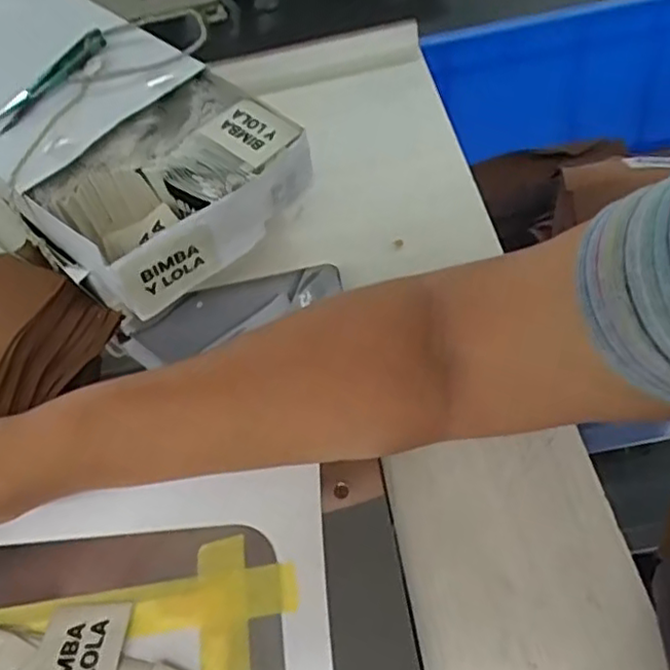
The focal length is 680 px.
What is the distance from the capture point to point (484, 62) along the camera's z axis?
773mm

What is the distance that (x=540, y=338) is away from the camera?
296 mm

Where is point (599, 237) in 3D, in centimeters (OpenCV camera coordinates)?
(10.7, -3.9, 27.4)

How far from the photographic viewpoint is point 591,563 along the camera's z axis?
1.105 ft

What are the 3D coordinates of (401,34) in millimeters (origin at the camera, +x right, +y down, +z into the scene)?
(61, -276, 623)

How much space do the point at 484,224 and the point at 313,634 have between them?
12.02 inches

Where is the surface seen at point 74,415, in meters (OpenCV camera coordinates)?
(-0.121, 0.037, 0.313)

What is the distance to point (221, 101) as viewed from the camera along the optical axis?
0.474 metres

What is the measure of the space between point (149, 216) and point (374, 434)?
22.2 cm

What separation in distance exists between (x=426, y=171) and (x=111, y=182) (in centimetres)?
22.7

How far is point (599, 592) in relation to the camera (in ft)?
1.077

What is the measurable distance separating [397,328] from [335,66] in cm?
41.1

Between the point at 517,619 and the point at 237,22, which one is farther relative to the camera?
the point at 237,22

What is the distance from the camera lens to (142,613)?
0.337m

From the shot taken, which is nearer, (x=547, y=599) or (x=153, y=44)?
(x=547, y=599)

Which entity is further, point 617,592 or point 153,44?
point 153,44

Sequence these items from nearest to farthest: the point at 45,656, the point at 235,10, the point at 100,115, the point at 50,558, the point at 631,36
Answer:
the point at 45,656 < the point at 50,558 < the point at 100,115 < the point at 631,36 < the point at 235,10

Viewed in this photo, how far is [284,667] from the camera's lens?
309mm

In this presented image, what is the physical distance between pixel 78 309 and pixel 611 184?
519mm

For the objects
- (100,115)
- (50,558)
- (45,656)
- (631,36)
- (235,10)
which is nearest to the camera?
(45,656)

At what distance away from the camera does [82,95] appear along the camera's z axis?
47.6 centimetres

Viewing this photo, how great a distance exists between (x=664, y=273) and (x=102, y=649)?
0.297 m

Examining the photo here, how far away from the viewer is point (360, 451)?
355 millimetres
